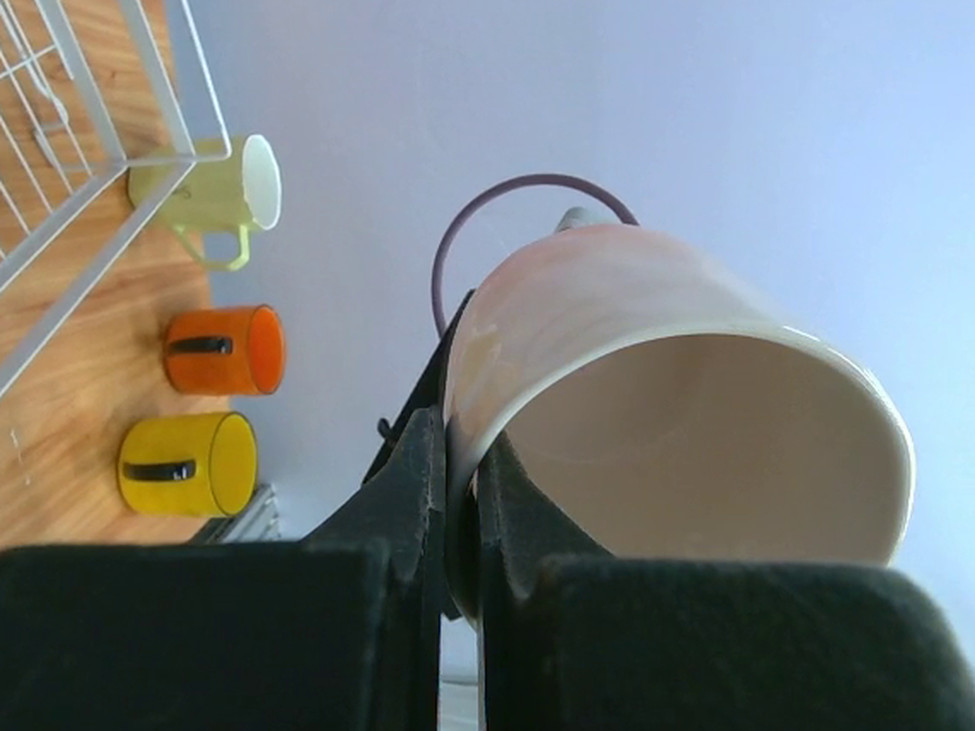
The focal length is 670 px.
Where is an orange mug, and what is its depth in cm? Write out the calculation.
Location: (222, 352)
Edge pixels: (164, 350), (284, 350)
Apparent size = 284 − 164 = 120 px
Actual size ≈ 11.2 cm
Distance from the camera = focal length × actual size ÷ apparent size = 670 × 11.2 ÷ 120 = 62.5 cm
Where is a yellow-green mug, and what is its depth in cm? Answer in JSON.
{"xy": [185, 467], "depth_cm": 51.3}
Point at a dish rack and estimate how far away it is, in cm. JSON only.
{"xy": [48, 144], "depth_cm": 48.0}
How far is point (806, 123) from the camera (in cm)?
66.9
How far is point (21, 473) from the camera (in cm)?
44.6
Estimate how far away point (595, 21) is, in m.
0.67
